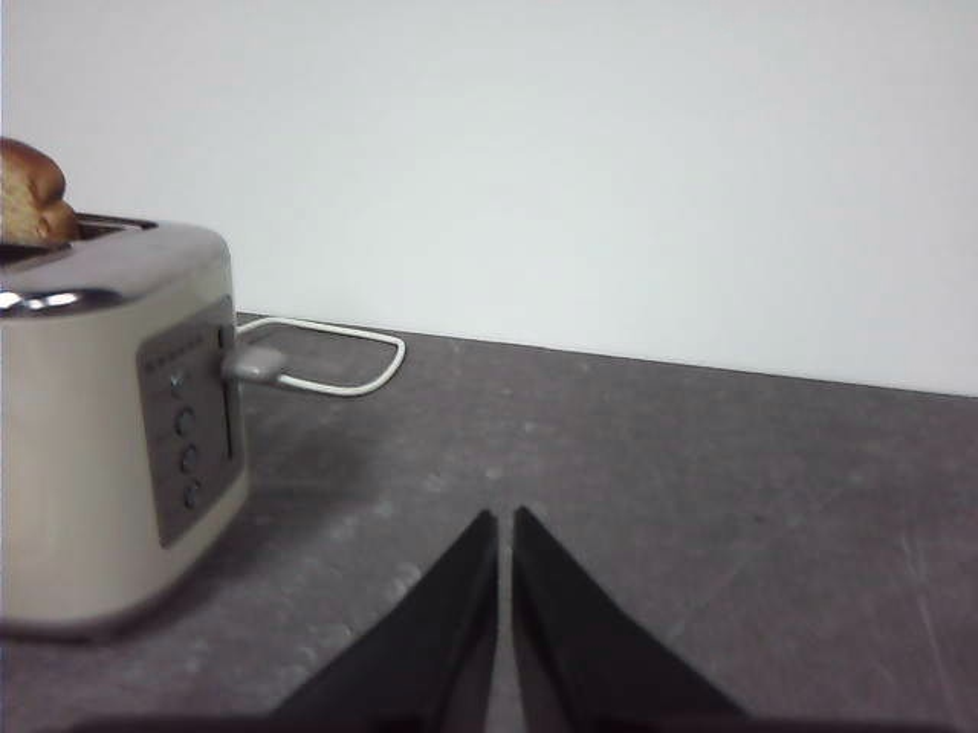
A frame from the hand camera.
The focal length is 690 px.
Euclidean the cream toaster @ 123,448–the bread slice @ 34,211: 142 mm
